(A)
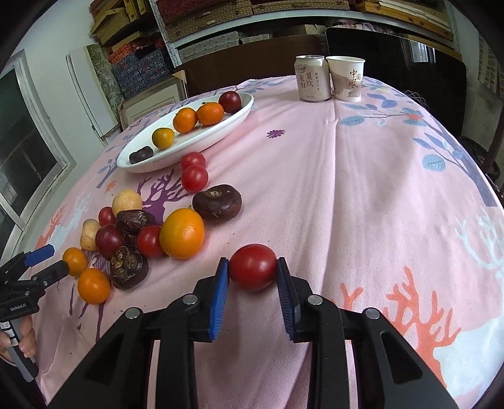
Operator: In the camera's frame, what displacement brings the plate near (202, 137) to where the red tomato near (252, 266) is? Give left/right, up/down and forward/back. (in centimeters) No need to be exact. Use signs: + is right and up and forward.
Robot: (6, -12, -10)
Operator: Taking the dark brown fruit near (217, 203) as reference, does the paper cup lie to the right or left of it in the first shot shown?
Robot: right
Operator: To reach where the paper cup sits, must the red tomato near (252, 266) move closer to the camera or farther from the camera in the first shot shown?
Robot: farther
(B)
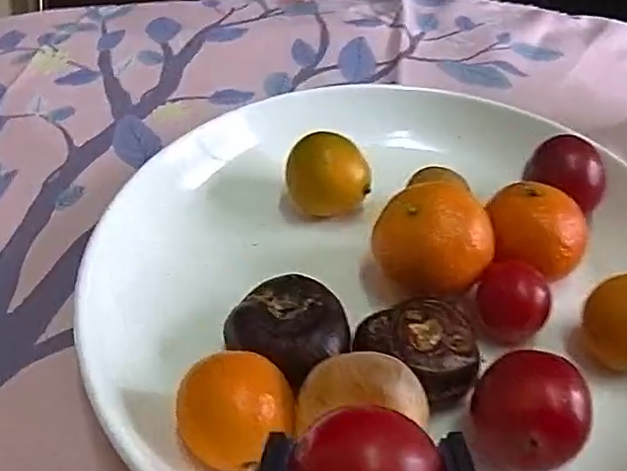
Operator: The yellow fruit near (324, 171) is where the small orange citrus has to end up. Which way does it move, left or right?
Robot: left
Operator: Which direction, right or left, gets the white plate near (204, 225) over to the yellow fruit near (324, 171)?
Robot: right
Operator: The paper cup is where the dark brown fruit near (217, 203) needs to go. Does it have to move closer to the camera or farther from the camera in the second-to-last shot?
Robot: farther
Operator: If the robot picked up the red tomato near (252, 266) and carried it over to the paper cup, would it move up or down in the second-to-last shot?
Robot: up
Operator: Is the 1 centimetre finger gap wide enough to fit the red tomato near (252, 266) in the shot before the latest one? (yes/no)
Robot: no
